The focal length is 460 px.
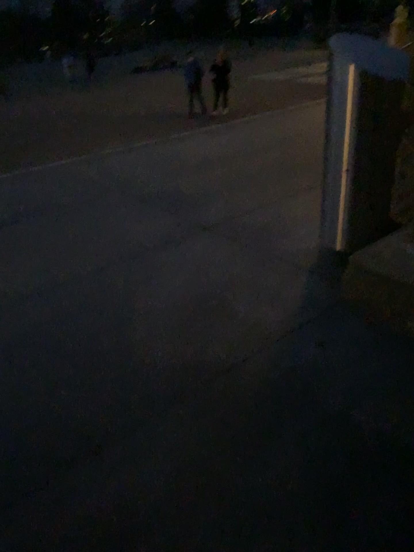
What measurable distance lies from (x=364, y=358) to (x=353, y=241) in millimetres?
990

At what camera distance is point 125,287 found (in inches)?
109

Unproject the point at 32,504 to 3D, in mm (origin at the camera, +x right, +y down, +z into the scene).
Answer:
(-591, 797, 1560)

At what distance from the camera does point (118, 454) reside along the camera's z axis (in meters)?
1.70

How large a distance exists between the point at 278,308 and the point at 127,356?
0.83m

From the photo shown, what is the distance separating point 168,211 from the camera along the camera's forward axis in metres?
3.82

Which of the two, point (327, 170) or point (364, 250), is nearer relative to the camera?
point (364, 250)

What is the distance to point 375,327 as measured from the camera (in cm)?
225

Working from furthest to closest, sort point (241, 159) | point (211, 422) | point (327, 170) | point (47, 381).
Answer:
point (241, 159) > point (327, 170) > point (47, 381) > point (211, 422)

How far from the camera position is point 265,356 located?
213 centimetres

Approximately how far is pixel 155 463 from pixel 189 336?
75 centimetres

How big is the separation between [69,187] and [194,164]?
1340 mm

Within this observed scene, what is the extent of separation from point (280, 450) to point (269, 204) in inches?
95.7

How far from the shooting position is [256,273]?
110 inches

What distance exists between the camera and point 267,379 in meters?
1.99

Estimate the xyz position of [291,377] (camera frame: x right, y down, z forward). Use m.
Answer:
(0.37, 0.47, 1.99)

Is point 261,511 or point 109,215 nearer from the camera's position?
point 261,511

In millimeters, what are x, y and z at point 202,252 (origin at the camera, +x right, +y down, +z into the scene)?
(-23, -120, 3096)

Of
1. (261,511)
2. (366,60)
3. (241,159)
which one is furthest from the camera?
(241,159)

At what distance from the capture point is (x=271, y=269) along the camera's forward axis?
2814mm

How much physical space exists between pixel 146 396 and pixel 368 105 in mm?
1856

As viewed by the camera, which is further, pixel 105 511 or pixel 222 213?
pixel 222 213

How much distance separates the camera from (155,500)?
1.53 metres
